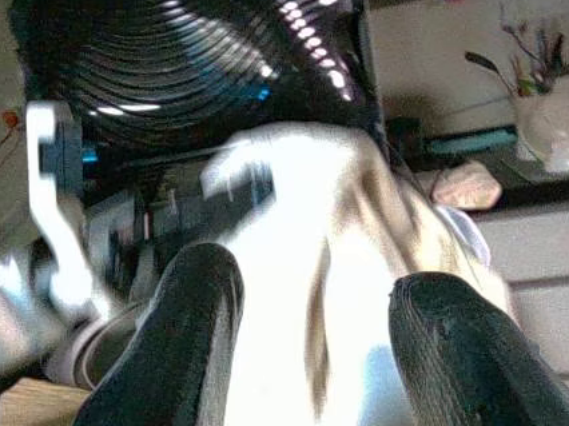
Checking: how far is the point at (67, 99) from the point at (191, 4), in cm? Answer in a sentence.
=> The point at (67, 99) and the point at (191, 4) sit about 22.0 centimeters from each other.
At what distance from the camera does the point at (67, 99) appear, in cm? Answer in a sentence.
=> The depth of the point at (67, 99) is 75.1 centimeters.
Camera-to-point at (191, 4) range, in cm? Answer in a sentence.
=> The point at (191, 4) has a depth from the camera of 69.4 centimeters.
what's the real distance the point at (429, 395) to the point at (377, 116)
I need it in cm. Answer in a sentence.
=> The Euclidean distance from the point at (429, 395) to the point at (377, 116) measures 66.6 centimeters.
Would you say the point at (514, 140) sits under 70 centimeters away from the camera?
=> no
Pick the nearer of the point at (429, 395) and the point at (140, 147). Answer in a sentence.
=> Weighing the point at (429, 395) against the point at (140, 147) for camera distance, the nearer is the point at (429, 395).
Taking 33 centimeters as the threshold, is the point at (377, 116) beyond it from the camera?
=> yes
